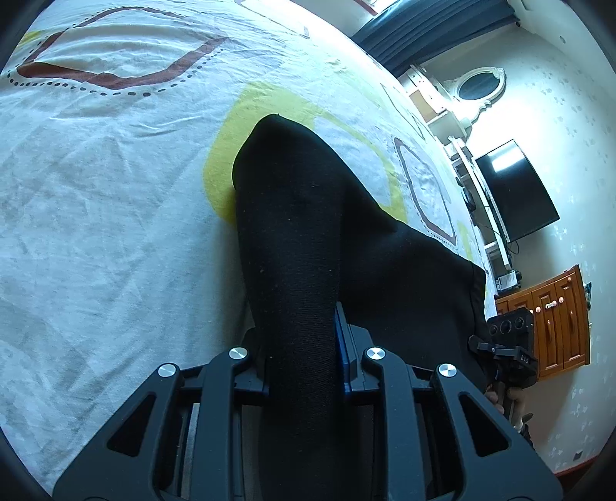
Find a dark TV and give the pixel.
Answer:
(516, 189)

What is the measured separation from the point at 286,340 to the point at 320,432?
0.04 meters

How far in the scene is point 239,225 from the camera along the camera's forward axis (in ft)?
0.36

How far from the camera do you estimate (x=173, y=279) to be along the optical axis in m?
0.10

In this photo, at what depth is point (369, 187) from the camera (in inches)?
9.89

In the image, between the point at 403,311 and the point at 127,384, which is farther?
the point at 403,311

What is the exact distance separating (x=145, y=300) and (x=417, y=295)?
171mm

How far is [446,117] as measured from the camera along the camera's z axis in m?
1.74

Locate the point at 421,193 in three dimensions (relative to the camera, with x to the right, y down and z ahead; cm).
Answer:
(21.1, -10.4, 39.3)

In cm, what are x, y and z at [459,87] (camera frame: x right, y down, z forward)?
(184.5, -196.6, 192.0)

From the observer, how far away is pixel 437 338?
16.5cm

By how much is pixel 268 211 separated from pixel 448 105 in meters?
2.62

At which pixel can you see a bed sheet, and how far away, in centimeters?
(116, 185), 8.9 centimeters

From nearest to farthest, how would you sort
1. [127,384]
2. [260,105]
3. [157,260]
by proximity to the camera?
[127,384], [157,260], [260,105]

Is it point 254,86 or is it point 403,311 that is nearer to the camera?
point 403,311

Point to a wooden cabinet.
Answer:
[554,308]

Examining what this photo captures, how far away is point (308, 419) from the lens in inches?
2.73

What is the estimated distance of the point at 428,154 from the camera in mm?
633

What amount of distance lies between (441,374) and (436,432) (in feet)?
0.07

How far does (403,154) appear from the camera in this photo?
16.40 inches
